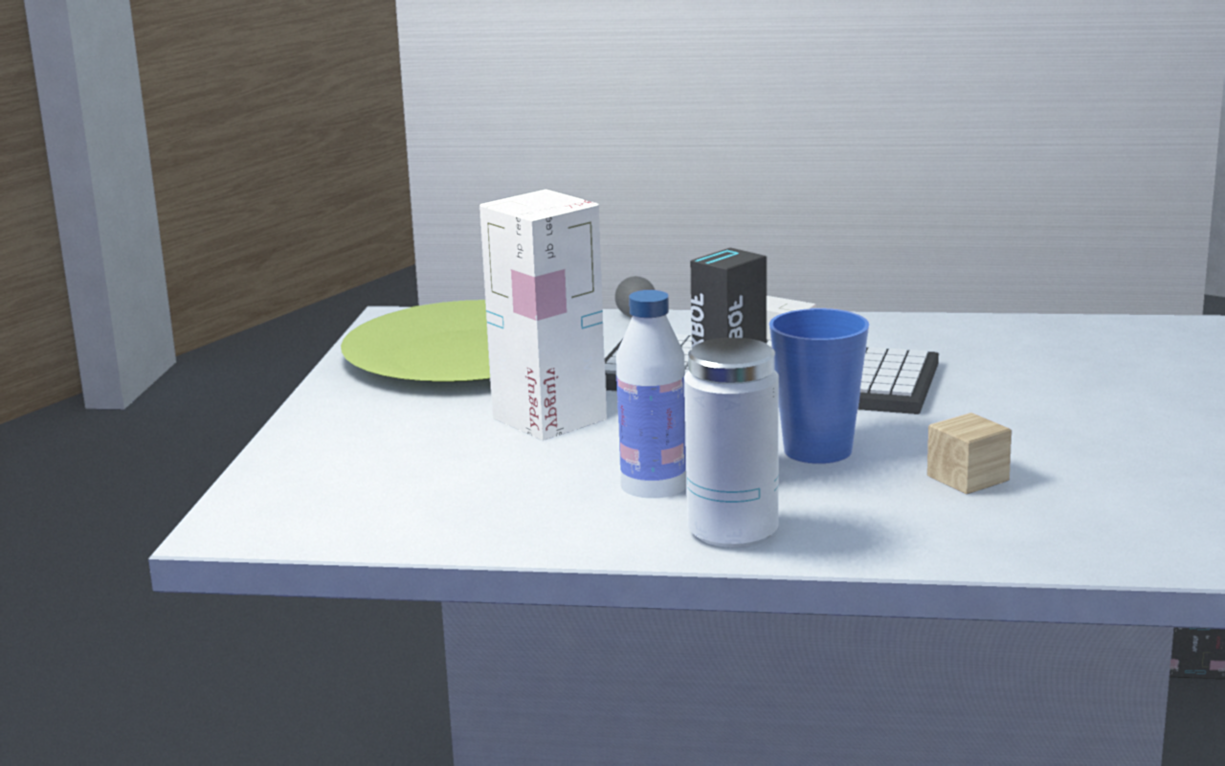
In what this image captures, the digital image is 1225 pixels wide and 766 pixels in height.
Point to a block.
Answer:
(968, 453)

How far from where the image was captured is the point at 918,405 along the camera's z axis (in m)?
1.469

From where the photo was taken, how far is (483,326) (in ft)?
5.651

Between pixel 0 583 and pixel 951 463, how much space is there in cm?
242.7

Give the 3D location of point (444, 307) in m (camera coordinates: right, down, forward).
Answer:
(-0.172, -0.077, 1.748)

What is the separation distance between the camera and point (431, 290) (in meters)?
2.069

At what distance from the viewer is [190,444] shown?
3887 mm

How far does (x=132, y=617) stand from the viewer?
3110 millimetres

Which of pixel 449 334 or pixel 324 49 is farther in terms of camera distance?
pixel 324 49

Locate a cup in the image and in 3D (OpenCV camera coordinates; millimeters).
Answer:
(818,381), at (163, -1, 1347)

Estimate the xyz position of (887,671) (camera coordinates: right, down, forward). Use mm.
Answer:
(349, 366, 2166)

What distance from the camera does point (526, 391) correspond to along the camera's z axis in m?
1.445

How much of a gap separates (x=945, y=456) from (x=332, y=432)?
524 millimetres

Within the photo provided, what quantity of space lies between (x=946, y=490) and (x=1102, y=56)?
0.752 metres

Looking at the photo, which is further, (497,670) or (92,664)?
(92,664)

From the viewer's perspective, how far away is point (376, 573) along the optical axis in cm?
123.9

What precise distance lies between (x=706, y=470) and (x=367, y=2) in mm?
3869

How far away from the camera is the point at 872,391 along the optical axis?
1.487 meters

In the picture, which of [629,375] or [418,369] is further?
[418,369]
